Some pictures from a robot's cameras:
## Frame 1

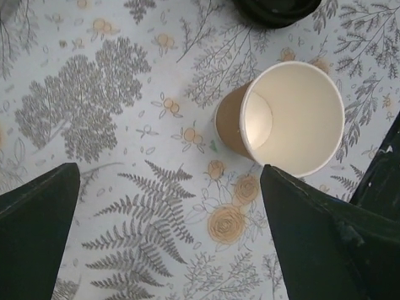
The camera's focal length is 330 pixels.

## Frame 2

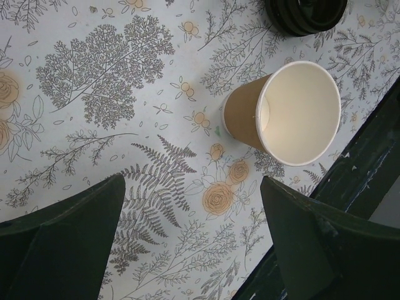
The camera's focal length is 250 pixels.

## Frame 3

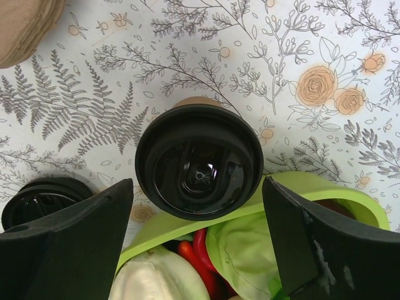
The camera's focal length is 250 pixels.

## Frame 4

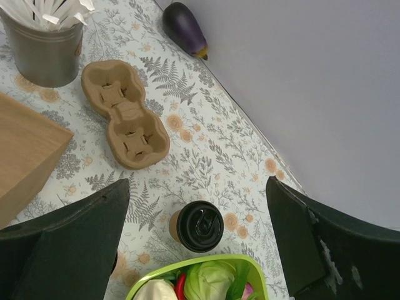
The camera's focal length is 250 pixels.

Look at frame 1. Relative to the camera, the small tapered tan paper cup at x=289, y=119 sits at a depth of 32 cm.
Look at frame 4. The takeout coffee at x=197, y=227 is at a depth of 42 cm.
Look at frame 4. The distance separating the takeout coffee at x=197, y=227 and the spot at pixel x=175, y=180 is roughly 14 cm.
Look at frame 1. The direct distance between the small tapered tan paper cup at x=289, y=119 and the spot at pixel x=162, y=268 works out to 19 cm.
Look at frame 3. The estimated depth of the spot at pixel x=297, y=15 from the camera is 21 cm.
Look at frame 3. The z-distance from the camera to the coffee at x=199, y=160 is 16 cm.
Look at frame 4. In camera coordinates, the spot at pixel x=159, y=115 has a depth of 55 cm.
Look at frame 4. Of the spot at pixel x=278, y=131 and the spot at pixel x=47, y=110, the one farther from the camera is the spot at pixel x=278, y=131.
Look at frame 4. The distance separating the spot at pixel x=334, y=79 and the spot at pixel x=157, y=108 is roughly 38 cm.
